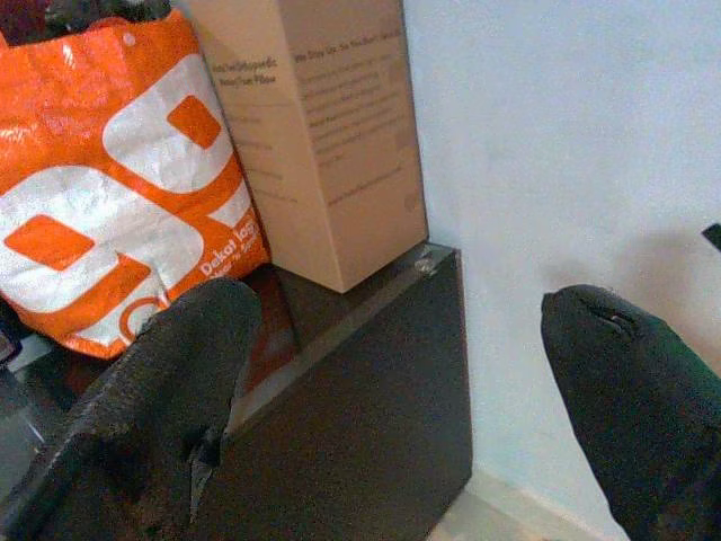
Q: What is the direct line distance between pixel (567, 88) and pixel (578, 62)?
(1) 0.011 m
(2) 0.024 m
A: (2) 0.024 m
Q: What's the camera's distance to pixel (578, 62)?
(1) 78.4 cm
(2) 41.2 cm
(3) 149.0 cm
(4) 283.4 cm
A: (2) 41.2 cm
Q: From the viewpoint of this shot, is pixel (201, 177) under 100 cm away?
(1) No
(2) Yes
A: (2) Yes
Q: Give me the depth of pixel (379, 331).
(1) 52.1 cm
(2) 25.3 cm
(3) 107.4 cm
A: (1) 52.1 cm
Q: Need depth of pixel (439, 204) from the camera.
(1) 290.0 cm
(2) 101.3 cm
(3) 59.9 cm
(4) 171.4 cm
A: (3) 59.9 cm
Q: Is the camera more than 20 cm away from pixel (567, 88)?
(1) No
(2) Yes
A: (2) Yes
